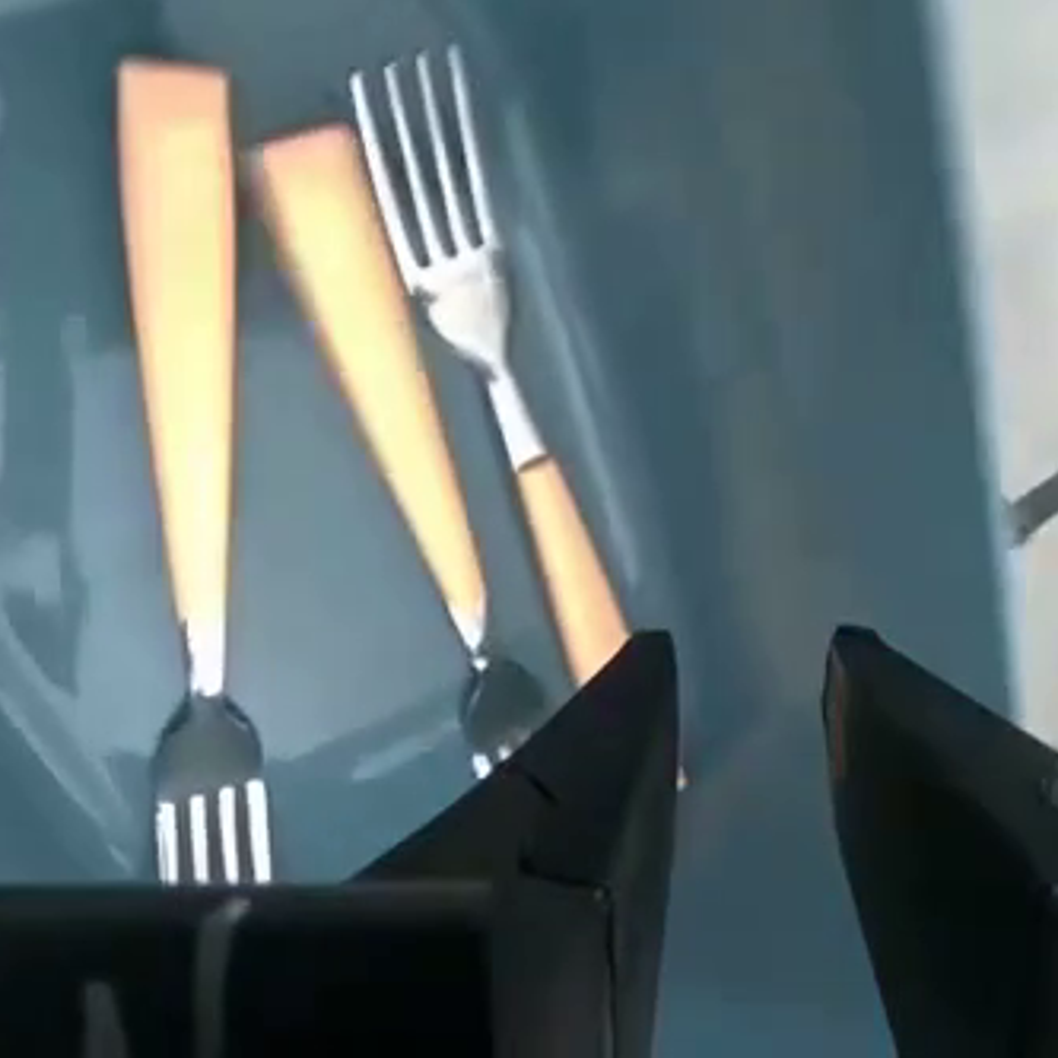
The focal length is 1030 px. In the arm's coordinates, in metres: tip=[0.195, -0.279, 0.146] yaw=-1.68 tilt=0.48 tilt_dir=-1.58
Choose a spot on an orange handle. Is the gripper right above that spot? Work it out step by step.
Orange handle: at (312, 189)
Spot straight below the gripper: (419, 402)
Gap right in the image ≈ -0.018 m
Gap up in the image ≈ 0.045 m
Image right, in the arm's axes = (cos(yaw), sin(yaw)) = (cos(-1.68), sin(-1.68)) = (-0.109, -0.994)
Image up, in the arm's axes = (-sin(yaw), cos(yaw)) = (0.994, -0.109)
Move = gap right · image right + gap up · image up = -0.018 · (-0.109, -0.994) + 0.045 · (0.994, -0.109) = (0.047, 0.013) m
Goal = tip + move = (0.195, -0.279) + (0.047, 0.013) = (0.242, -0.266) m
Length of the move = √(0.047² + 0.013²) = 0.049 m
Lined up (within 0.02 m)? 0.049 ≥ 0.02, so no
